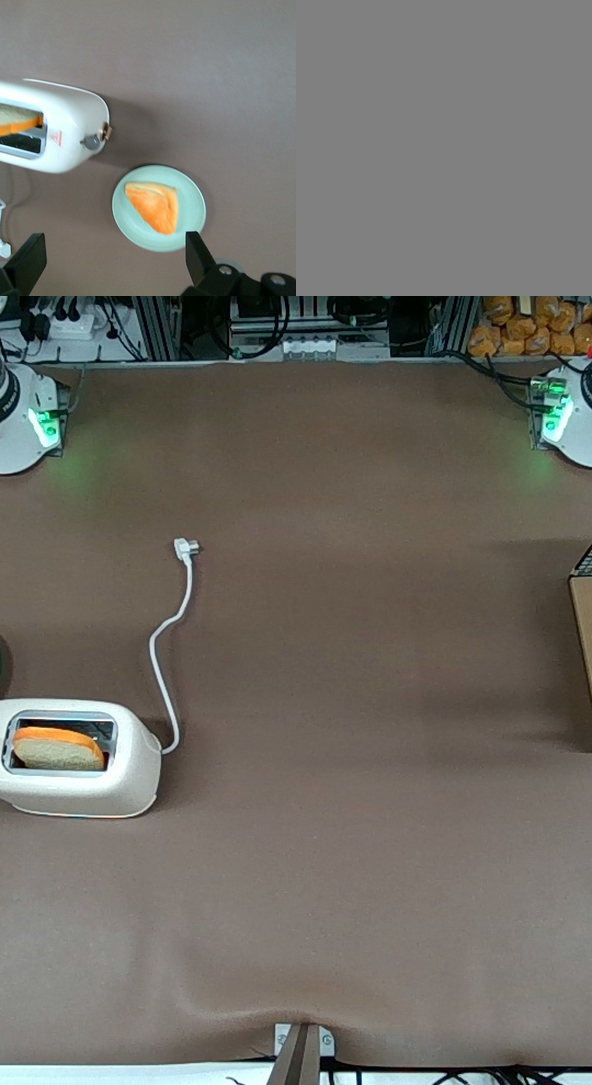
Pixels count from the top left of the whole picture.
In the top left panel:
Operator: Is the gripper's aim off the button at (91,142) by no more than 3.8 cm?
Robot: no
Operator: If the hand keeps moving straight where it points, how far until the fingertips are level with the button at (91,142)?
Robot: 225 mm
